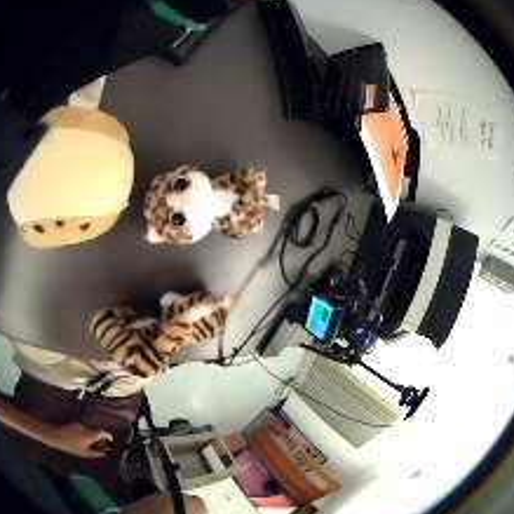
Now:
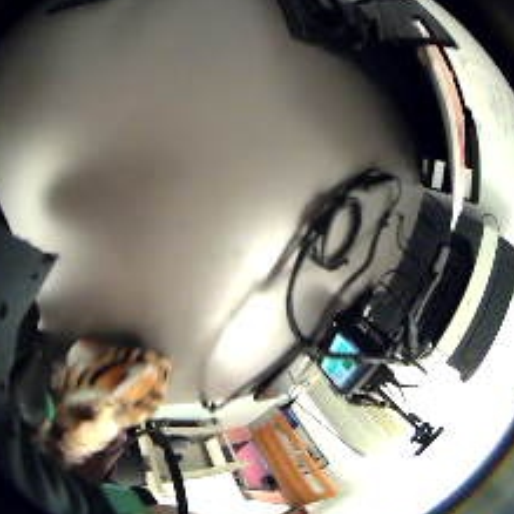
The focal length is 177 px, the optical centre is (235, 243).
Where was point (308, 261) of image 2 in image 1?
[289, 243]
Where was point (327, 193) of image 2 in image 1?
[298, 204]
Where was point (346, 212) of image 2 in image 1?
[308, 215]
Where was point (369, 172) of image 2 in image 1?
[323, 190]
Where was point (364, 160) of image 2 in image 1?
[319, 184]
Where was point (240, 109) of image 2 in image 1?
[258, 165]
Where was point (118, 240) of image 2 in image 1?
hidden
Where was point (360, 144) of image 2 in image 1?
[316, 175]
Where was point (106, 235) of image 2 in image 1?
hidden
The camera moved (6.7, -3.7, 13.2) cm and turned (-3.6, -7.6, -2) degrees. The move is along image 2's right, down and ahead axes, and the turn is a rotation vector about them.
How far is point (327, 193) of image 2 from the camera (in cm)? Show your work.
Match in image 1: (298, 204)
Lens distortion: too large to triangulate
Depth by eye ≈ 15.5 cm
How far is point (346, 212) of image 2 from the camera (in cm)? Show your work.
Match in image 1: (308, 215)
Lens distortion: too large to triangulate
Depth by eye ≈ 18.1 cm
